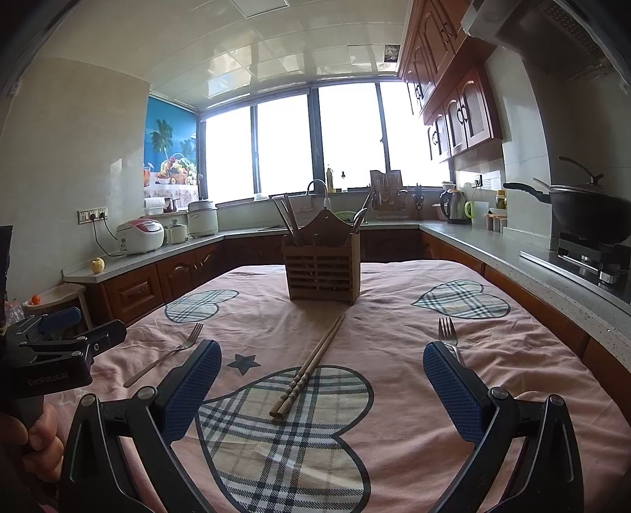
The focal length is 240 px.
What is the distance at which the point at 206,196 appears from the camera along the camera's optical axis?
2.299m

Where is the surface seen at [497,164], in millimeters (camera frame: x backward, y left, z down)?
(-1058, -1064, -633)

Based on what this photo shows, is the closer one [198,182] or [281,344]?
[281,344]

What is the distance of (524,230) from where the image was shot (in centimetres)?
66.9

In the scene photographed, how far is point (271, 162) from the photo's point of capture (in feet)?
7.014

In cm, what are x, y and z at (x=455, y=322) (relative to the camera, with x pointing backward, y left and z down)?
(-31.7, -20.3, 7.9)

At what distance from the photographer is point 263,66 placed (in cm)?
147.1

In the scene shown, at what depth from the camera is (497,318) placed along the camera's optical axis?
296mm

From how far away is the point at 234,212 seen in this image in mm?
2178

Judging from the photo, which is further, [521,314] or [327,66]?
[327,66]

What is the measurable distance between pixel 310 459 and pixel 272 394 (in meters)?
0.092

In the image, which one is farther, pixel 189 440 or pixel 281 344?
pixel 281 344

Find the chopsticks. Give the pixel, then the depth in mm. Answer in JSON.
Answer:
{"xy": [310, 367], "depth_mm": 262}

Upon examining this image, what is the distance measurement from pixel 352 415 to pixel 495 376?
15.9cm

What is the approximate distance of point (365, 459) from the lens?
14.2cm

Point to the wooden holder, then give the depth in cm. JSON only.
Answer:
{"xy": [322, 268], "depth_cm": 45.0}

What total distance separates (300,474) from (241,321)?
29.5 centimetres

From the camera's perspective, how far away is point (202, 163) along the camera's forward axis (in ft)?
7.164

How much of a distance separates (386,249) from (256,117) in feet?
6.009
